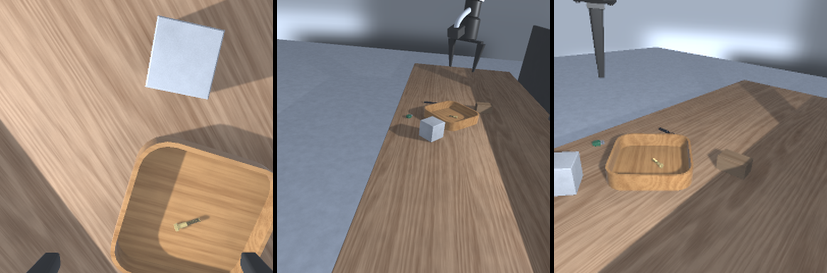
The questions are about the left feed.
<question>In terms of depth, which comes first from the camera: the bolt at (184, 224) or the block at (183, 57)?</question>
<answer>block</answer>
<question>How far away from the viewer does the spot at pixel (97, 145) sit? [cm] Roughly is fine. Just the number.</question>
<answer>33</answer>
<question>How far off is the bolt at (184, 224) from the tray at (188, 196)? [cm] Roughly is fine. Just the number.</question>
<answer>4</answer>
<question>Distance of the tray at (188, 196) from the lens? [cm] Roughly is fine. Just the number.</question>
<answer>33</answer>
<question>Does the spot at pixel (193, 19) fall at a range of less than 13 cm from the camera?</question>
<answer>No.</answer>
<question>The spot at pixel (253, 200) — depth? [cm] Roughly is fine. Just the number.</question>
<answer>33</answer>
